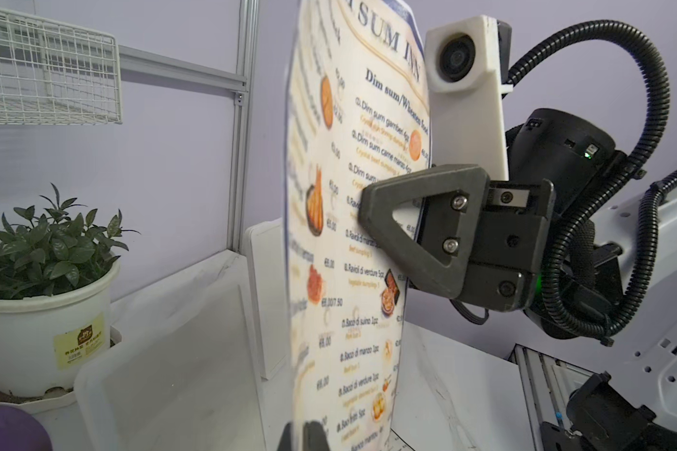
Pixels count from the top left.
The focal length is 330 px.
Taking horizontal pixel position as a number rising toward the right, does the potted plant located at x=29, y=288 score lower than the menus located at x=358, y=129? yes
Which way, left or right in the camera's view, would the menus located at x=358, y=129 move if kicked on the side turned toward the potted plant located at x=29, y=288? right
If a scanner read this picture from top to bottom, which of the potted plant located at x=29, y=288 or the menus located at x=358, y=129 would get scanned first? the menus
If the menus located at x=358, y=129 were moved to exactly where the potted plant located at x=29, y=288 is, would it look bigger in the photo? no
